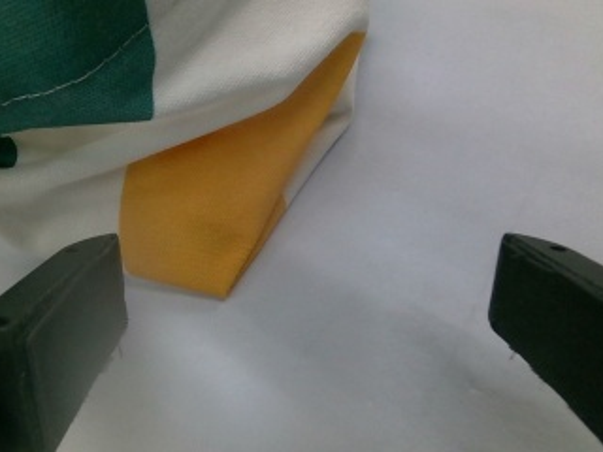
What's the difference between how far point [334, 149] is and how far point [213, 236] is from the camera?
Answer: 3.1 centimetres
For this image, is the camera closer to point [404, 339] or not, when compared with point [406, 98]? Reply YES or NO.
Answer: YES
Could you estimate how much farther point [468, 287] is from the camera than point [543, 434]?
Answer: 2.0 centimetres
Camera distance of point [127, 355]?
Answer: 13.8 centimetres
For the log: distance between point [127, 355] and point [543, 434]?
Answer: 12.8 centimetres
